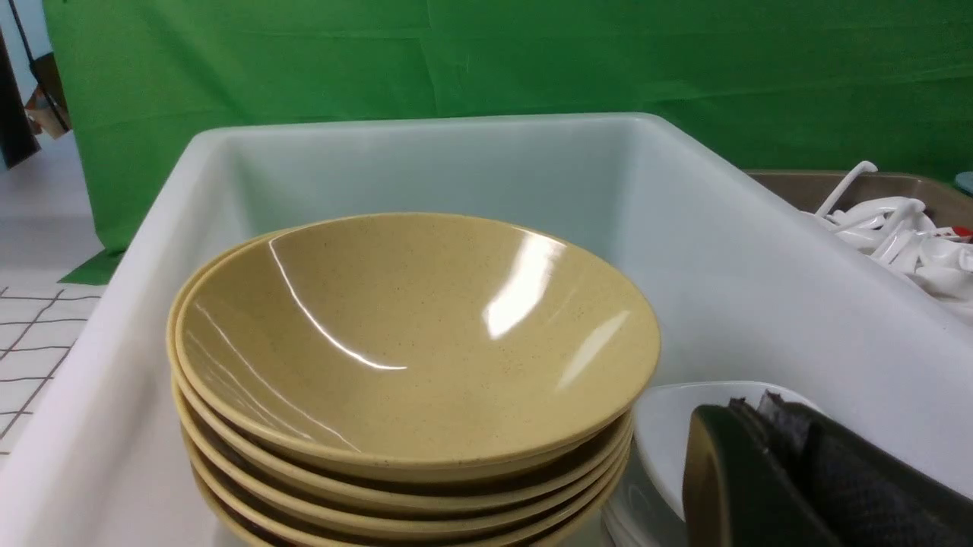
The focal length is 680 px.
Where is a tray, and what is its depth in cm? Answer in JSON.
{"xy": [785, 314], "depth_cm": 41.7}
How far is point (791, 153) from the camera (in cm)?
67.0
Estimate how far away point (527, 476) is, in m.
0.263
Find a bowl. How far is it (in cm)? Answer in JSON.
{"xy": [420, 344], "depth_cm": 40.8}
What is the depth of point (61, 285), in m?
0.620
